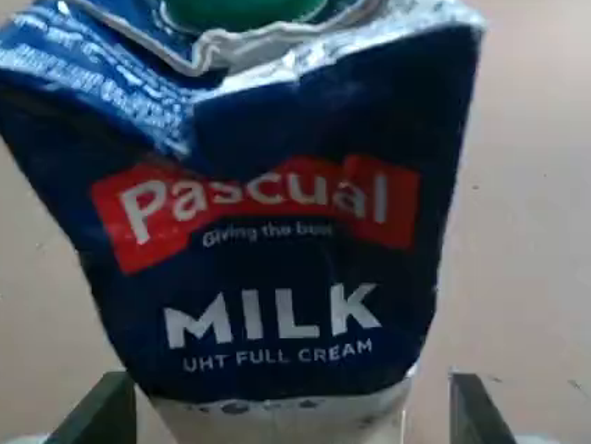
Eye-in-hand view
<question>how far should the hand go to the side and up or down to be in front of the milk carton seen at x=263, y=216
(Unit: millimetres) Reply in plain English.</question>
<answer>Lining up the fingers on the milk carton seen at x=263, y=216 means moving them 3 millimeters left and 57 millimeters up.</answer>
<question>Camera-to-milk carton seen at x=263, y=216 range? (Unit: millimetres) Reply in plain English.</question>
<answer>The depth of the milk carton seen at x=263, y=216 is 96 millimeters.</answer>
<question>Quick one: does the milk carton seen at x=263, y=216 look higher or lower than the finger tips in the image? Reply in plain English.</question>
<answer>In the image, the milk carton seen at x=263, y=216 appears higher than the finger tips.</answer>
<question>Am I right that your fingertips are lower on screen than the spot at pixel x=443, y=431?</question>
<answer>No.</answer>
